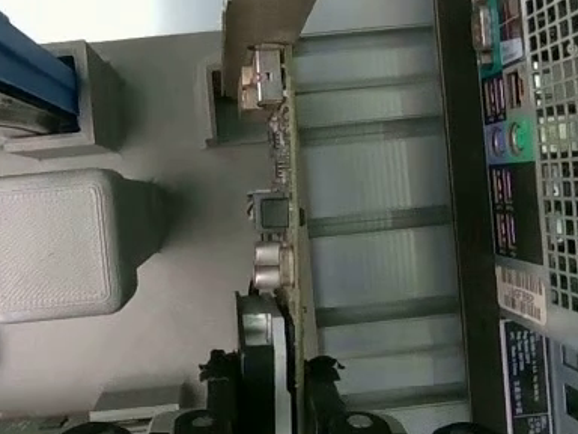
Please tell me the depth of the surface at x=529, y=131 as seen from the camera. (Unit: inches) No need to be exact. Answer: 8 inches.
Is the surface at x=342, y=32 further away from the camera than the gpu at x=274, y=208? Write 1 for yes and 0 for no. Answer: 1
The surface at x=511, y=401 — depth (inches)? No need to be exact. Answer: 10 inches.
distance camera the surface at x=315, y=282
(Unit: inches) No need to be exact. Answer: 10 inches.
